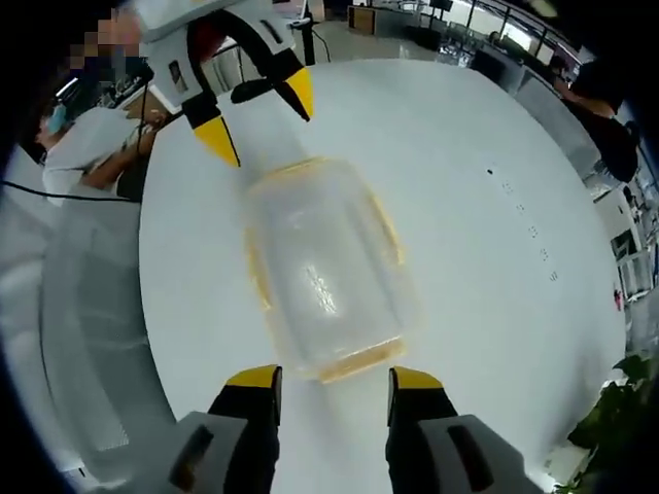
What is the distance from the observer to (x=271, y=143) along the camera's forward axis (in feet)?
0.970

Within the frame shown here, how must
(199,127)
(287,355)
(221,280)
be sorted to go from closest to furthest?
1. (199,127)
2. (287,355)
3. (221,280)

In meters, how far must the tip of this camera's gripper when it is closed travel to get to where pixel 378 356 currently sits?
0.094

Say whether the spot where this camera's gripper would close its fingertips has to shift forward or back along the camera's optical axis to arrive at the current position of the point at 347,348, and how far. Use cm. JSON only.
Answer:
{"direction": "forward", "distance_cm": 8.0}

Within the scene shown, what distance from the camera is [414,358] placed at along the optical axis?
201 millimetres

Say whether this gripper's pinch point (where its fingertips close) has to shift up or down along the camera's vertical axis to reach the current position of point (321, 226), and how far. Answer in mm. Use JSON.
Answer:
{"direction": "up", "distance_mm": 97}

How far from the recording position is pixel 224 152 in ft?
0.422

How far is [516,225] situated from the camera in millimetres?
244

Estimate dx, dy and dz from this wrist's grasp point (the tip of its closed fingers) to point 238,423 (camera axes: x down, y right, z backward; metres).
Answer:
(-0.006, -0.040, 0.079)

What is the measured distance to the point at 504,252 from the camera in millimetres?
232

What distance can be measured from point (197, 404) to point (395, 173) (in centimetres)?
39.9

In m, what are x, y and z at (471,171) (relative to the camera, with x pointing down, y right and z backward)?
(-0.148, 0.226, -0.273)

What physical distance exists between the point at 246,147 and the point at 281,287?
0.240 meters

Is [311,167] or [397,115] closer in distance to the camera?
[311,167]

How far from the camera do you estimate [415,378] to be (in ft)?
0.288

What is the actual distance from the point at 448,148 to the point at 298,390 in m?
0.408

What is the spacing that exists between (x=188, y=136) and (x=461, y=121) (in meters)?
0.573

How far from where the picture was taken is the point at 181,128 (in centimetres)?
34.4

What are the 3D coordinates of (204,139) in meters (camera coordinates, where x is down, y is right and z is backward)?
(-0.085, -0.086, -0.112)

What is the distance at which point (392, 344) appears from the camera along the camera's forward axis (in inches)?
8.15

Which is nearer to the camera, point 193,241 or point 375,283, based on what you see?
point 375,283

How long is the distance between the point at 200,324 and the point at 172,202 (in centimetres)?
20.8

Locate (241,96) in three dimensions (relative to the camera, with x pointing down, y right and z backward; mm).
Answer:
(-366, -196, -340)

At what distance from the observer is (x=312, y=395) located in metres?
0.193

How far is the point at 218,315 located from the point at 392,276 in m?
0.201

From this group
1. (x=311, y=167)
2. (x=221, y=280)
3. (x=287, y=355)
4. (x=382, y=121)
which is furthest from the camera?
(x=382, y=121)

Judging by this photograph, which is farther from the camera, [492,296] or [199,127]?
[492,296]
